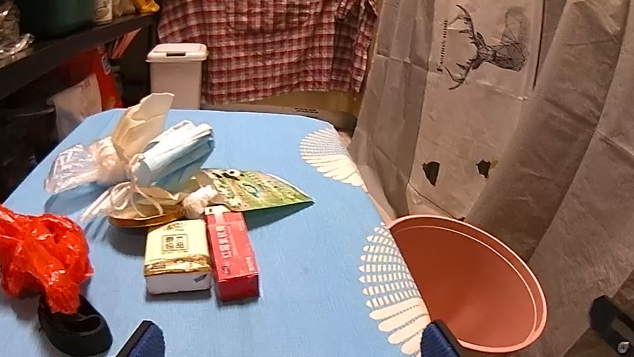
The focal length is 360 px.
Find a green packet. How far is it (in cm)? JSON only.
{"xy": [246, 189], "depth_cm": 37.5}
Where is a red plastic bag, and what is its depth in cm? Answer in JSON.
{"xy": [42, 252], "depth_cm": 18.7}
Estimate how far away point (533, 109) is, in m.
0.44
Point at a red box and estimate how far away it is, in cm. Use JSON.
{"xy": [230, 244], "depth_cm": 30.4}
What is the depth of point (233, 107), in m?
1.37
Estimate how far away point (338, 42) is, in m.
1.27
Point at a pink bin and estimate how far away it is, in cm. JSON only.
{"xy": [473, 284], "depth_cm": 51.4}
